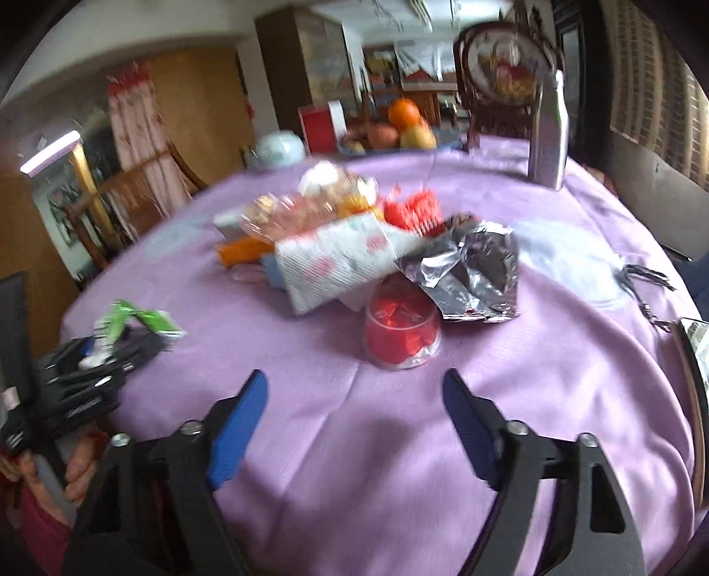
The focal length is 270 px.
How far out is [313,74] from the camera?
1.861 m

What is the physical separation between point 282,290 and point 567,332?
0.225 m

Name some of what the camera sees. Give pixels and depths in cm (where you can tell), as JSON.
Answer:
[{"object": "clear plastic cup", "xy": [401, 330]}, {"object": "crumpled silver foil bag", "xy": [469, 275], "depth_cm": 13.2}, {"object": "patterned paper napkin", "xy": [336, 262], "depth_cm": 16.2}]

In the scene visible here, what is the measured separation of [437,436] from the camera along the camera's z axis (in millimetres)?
114

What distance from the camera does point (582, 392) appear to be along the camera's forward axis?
0.379 feet

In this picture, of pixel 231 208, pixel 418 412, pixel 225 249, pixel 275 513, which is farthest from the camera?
pixel 231 208

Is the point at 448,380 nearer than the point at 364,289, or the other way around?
the point at 448,380

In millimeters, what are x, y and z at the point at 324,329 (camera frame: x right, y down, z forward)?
(-22, 19, 183)

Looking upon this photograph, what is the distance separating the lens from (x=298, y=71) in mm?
1722

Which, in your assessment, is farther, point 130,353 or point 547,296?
point 547,296

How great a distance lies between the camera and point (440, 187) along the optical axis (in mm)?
363

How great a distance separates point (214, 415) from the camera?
7.8 cm

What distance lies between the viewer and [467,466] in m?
0.099

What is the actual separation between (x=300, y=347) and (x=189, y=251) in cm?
26.4

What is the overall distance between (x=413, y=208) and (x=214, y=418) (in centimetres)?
22.0

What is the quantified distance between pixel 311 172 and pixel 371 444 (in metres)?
0.315

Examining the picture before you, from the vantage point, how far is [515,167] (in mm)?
426

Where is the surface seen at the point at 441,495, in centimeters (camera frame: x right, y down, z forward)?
(3.6, 8.4, 9.2)
